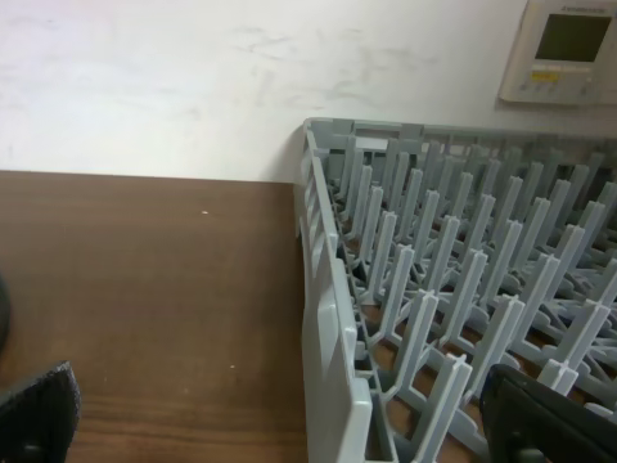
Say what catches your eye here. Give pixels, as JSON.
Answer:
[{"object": "grey dishwasher rack", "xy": [471, 309]}]

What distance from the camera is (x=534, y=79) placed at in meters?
0.589

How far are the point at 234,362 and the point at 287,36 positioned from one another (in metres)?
0.407

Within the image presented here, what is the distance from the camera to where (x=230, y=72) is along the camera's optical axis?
54.0 centimetres

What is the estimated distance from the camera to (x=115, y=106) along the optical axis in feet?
1.785

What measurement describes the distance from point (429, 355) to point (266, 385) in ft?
0.429

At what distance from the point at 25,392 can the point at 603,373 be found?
39.2 centimetres

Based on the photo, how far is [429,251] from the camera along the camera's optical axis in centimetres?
48.3

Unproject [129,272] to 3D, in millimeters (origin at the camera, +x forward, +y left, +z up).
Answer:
(399, 178, -40)

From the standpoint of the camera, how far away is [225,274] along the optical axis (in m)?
0.415

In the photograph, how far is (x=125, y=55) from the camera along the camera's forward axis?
0.515 metres

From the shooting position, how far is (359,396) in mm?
175

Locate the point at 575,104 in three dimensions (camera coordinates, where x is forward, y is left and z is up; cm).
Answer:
(61.4, -37.3, 17.8)

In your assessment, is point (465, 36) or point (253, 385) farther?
point (465, 36)

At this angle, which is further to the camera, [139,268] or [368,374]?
[139,268]

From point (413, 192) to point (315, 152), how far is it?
0.176 m

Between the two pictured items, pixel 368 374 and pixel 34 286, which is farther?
pixel 34 286

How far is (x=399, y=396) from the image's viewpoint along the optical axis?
0.296 meters
